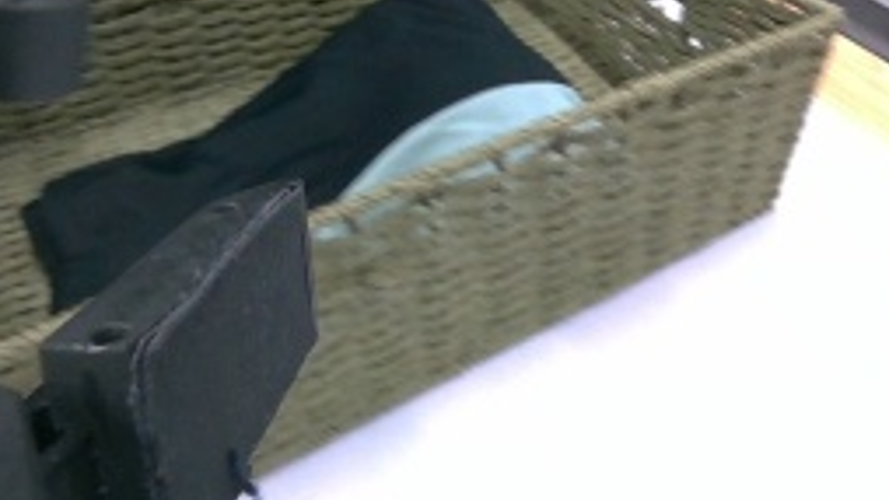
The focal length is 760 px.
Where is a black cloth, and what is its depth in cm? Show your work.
Location: (425, 50)
Opposite edges: (43, 261), (503, 24)
Apparent size = sqrt((503 - 43)^2 + (261 - 24)^2) = 517 px
Real size: about 23.6 cm
Depth = focal length * real size / apparent size = 760 * 23.6 / 517 = 34.7 cm
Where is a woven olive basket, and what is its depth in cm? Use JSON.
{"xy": [470, 256], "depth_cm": 27.7}
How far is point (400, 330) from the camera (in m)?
0.28
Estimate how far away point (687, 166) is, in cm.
31.7
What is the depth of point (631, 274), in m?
0.35
